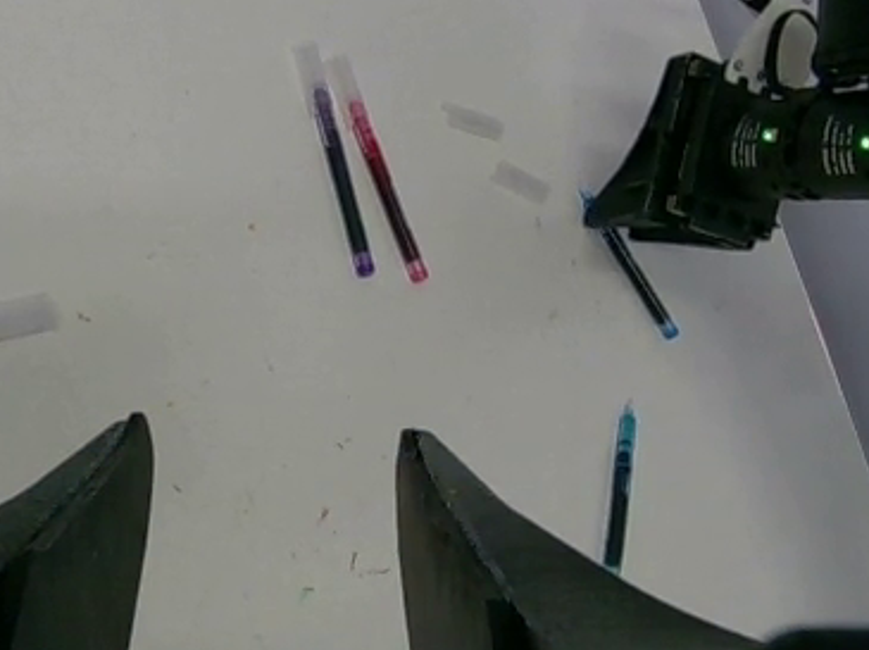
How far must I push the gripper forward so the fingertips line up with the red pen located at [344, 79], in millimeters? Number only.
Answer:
387
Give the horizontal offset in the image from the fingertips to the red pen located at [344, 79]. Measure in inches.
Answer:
right: 0.8
